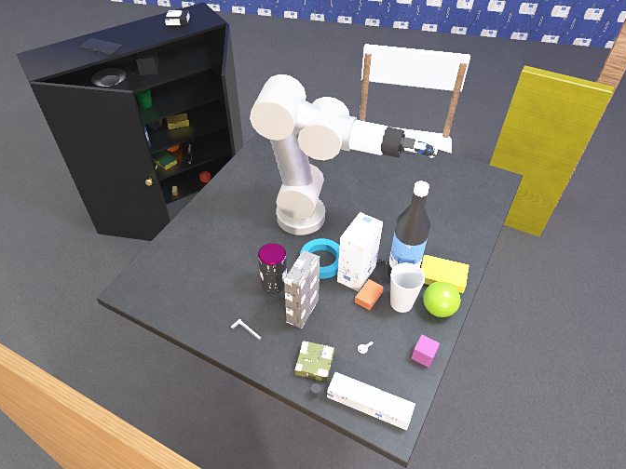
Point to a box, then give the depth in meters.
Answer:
(302,288), 1.110 meters

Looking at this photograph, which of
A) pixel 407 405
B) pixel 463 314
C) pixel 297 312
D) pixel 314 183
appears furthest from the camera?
pixel 314 183

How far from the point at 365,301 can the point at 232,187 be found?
556 mm

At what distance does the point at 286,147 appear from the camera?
1.232m

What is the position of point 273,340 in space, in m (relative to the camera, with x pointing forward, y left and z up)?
(1.201, 0.092, -0.245)

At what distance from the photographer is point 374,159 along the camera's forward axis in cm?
162.9

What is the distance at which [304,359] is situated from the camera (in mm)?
1141

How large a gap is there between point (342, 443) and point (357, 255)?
3.287ft

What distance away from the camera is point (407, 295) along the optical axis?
118.8 centimetres

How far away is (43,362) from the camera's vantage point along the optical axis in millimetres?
2097

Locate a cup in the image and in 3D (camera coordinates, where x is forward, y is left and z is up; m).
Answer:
[406,280], at (1.252, -0.223, -0.110)

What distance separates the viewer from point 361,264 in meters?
1.212

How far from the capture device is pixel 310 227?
139.8 cm

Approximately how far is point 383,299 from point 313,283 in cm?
20.5

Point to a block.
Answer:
[425,351]

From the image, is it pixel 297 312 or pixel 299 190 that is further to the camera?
pixel 299 190

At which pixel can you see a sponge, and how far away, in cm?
[444, 272], 129.6 cm

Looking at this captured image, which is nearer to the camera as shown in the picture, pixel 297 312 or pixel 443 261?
pixel 297 312

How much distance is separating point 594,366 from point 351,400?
149.3 centimetres

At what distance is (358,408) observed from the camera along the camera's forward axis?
1.085m

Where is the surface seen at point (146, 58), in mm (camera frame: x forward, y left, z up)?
(2220, 717, 762)
